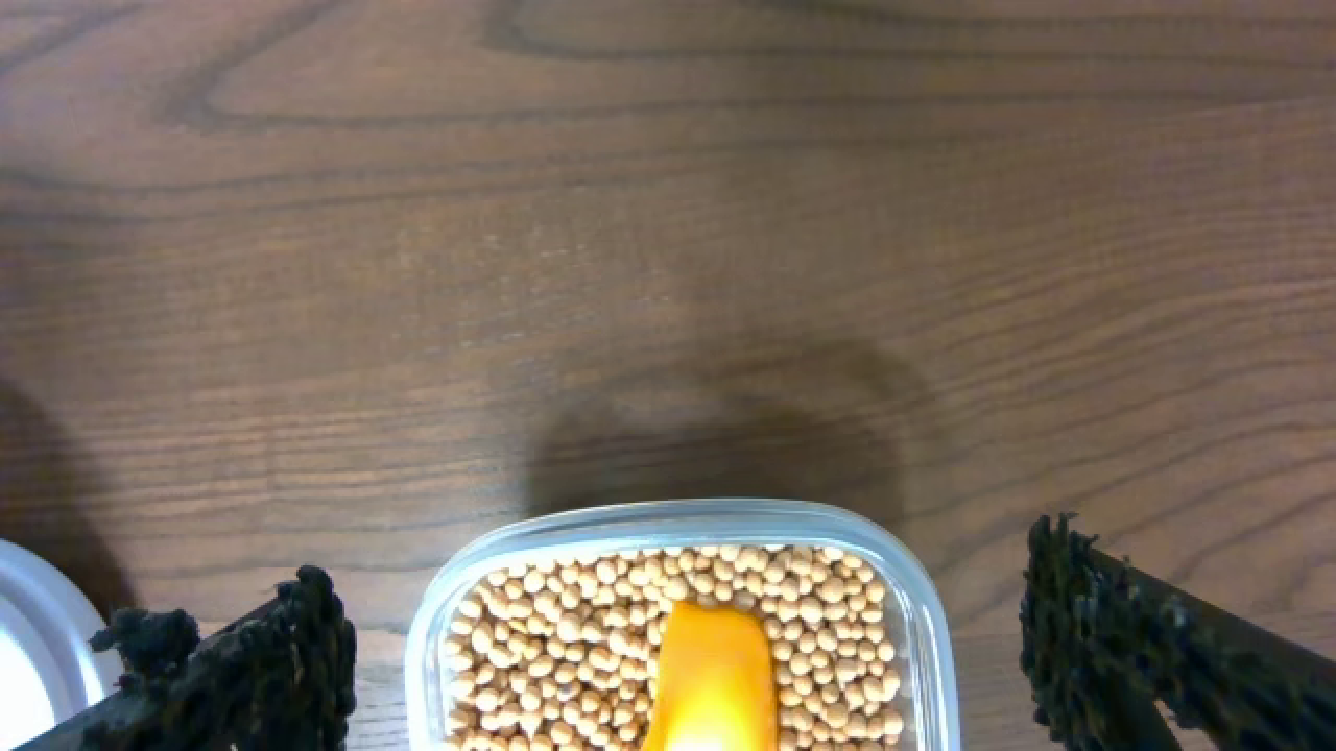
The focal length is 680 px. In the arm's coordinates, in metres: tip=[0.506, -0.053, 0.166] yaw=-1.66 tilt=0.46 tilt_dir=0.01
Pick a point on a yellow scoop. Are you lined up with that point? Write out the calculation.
Yellow scoop: pixel (717, 687)
Going straight down, the gripper lands at: (680, 499)
Gap right in the picture: about 0.011 m
Gap up in the picture: about -0.051 m
Picture right, in the arm's axes = (cos(yaw), sin(yaw)) = (cos(-1.66), sin(-1.66)) = (-0.089, -0.996)
Picture up, in the arm's axes = (-sin(yaw), cos(yaw)) = (0.996, -0.089)
Move = gap right * picture right + gap up * picture up = 0.011 * (-0.089, -0.996) + (-0.051) * (0.996, -0.089) = (-0.052, -0.006) m
Target = tip + move = (0.506, -0.053) + (-0.052, -0.006) = (0.454, -0.059) m
Distance to move = sqrt((-0.052)^2 + (-0.006)^2) = 0.052 m
Lined up (within 0.02 m)? 0.052 >= 0.02, so no
